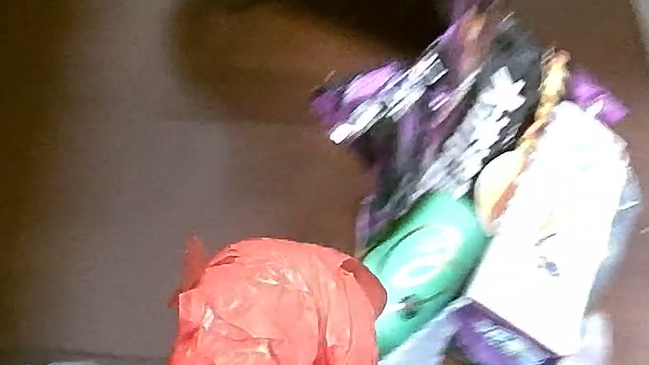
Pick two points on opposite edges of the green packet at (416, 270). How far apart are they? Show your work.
Real size ≈ 4.4 cm
Edges: (385, 238), (448, 303)
Size in pixels = √((448 - 385)² + (303 - 238)²) = 91 px
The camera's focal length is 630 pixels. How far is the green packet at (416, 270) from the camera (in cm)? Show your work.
Distance = focal length · real size / size in pixels = 630 · 4.4 / 91 = 30.5 cm
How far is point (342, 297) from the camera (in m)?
0.153
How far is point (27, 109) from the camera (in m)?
0.357
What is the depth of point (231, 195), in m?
0.353
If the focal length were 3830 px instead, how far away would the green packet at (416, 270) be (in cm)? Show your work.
Distance = focal length · real size / size in pixels = 3830 · 4.4 / 91 = 185.2 cm
